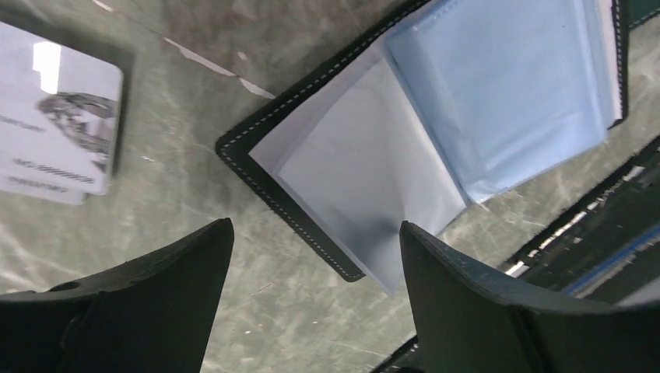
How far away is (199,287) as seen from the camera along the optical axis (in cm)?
11.1

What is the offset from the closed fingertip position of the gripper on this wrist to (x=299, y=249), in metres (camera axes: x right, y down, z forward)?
(-0.010, 0.016, 0.033)

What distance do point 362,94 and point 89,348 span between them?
10.5 centimetres

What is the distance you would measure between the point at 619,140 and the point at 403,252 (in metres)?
0.130

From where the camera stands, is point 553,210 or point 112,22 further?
point 553,210

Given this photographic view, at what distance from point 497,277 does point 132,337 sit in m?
0.088

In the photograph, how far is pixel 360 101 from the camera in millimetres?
123

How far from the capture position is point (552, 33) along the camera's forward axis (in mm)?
118

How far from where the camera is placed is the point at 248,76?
0.125 meters

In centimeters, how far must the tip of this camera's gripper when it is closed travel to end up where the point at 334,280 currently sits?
6.5

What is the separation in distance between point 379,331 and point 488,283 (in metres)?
0.181

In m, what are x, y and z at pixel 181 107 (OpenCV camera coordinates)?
(-0.056, -0.031, 0.128)

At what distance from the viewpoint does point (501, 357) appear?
2.47 inches

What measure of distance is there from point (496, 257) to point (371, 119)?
0.465 feet

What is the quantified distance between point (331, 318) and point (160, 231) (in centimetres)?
12.4

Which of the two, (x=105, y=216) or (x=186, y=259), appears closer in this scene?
(x=186, y=259)

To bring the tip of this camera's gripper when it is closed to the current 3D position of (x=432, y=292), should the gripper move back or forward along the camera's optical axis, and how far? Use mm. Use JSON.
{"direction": "back", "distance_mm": 47}

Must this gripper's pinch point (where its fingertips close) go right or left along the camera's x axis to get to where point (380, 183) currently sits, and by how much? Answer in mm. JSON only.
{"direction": "right", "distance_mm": 27}

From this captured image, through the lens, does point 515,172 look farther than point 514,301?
Yes

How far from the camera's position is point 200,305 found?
11.1 centimetres

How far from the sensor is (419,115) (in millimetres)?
135

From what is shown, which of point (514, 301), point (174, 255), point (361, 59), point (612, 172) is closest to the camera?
point (514, 301)

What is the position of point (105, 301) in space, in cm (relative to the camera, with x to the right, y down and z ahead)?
(-4.3, 2.2, 6.5)

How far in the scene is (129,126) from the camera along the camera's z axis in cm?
13.0

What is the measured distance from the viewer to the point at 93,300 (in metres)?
0.062

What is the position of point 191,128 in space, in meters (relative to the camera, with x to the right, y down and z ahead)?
(-0.055, -0.024, 0.134)

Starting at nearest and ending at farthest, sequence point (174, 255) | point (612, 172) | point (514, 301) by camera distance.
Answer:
point (514, 301) → point (174, 255) → point (612, 172)
